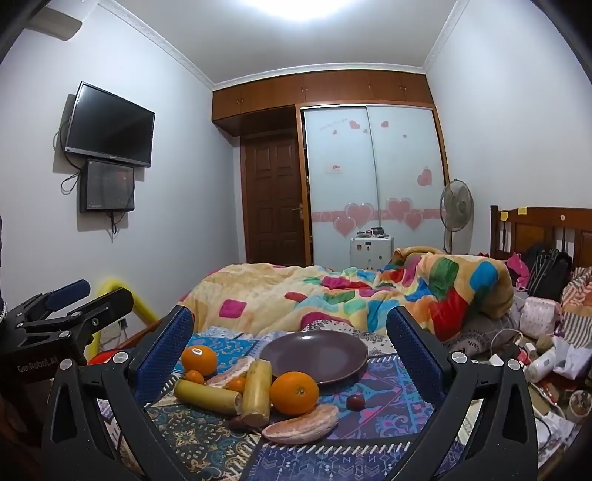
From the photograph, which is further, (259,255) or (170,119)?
(259,255)

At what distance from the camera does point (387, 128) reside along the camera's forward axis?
6.476ft

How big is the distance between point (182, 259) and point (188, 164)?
0.902m

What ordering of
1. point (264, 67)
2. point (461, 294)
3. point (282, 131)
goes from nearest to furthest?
point (461, 294) → point (264, 67) → point (282, 131)

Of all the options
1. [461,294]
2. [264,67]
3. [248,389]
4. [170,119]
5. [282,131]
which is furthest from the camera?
[282,131]

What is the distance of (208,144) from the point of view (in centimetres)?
231.0

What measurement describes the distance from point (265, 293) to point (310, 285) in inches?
9.16

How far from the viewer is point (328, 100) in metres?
2.032

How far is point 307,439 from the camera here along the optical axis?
0.187m

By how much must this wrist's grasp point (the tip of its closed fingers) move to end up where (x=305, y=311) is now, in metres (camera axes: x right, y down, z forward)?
(0.047, 0.156, 0.518)

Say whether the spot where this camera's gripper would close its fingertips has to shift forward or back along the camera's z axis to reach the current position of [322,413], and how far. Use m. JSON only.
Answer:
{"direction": "forward", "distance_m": 0.093}

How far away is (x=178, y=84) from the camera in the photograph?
1599 millimetres

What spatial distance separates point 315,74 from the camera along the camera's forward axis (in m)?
2.010

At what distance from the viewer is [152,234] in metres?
1.489

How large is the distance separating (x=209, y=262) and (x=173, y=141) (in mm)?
1279

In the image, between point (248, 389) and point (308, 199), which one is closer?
point (248, 389)

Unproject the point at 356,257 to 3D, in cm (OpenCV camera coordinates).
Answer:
(56.1, 10.4, 186.7)

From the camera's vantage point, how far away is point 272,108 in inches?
85.64

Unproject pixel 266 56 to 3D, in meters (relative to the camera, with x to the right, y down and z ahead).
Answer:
(-0.236, -1.967, 1.773)

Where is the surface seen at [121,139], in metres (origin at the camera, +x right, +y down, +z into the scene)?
(-1.042, -0.656, 1.024)

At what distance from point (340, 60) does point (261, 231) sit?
2.372 m

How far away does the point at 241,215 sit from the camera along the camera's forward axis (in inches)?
120.05

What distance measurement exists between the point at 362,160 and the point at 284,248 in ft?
4.843

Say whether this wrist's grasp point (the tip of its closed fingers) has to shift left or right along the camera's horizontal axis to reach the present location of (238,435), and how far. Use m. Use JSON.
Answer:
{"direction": "left", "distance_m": 0.063}

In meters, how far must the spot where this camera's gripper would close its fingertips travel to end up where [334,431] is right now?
0.211

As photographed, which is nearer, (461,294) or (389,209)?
(461,294)

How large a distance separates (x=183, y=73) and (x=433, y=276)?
8.502 feet
